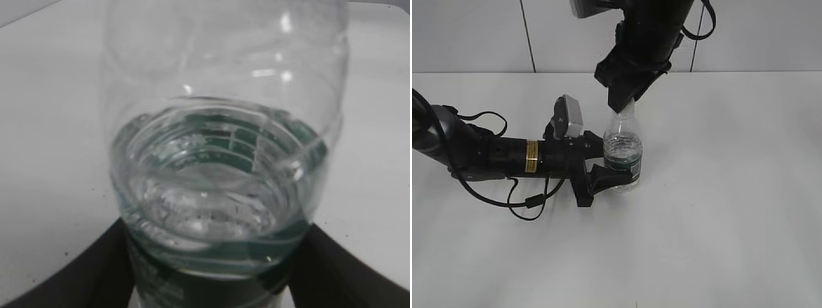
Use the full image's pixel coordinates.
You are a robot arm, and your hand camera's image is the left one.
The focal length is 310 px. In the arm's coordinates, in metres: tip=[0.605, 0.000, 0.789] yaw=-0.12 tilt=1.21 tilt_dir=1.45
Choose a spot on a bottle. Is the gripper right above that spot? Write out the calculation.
Bottle: pixel (224, 167)
Going straight down, the gripper lands at: (211, 282)
Error right in the image ≈ 0.009 m
Error up in the image ≈ 0.072 m
Image right, in the arm's axes = (cos(yaw), sin(yaw)) = (cos(-0.12), sin(-0.12)) = (0.993, -0.120)
Image up, in the arm's axes = (-sin(yaw), cos(yaw)) = (0.120, 0.993)
Move = error right × image right + error up × image up = 0.009 × (0.993, -0.120) + 0.072 × (0.120, 0.993) = (0.018, 0.070) m
Goal = tip + move = (0.605, 0.000) + (0.018, 0.070) = (0.623, 0.070) m
Distance to move = √(0.018² + 0.070²) = 0.072 m
Lined up (within 0.02 m)? 0.072 ≥ 0.02, so no
